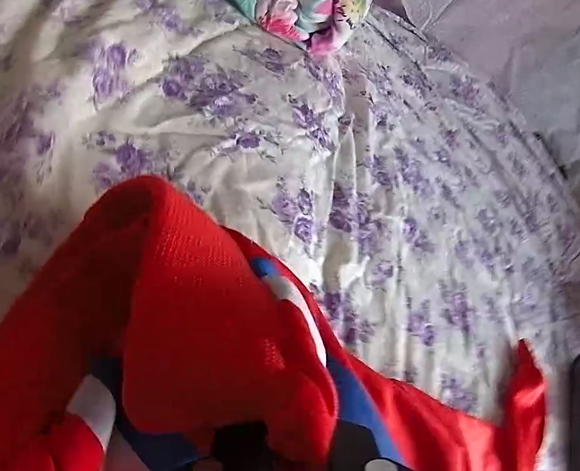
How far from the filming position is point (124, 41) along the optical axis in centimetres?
22.4

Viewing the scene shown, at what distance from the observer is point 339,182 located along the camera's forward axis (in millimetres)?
321

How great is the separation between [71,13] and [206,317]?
239mm

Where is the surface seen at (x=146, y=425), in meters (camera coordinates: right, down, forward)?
(-0.042, 0.053, 0.098)

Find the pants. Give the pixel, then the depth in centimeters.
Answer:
(191,312), 10.3 centimeters

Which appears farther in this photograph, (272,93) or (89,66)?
(272,93)

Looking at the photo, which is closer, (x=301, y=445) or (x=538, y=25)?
(x=301, y=445)

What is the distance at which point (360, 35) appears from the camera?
1.872 ft

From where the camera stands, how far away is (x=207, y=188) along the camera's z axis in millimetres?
216

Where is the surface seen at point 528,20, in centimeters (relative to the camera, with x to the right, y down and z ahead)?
(46.6, -45.5, 59.9)

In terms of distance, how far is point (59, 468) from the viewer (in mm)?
89

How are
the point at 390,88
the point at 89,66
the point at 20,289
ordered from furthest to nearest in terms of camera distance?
1. the point at 390,88
2. the point at 89,66
3. the point at 20,289

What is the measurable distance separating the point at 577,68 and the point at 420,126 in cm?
44.7

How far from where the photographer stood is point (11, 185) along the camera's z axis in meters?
0.142

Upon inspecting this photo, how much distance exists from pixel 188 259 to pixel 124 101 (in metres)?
0.146

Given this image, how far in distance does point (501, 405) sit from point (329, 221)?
0.930 ft

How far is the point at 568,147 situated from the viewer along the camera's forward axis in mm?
728

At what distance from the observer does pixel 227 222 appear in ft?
0.689
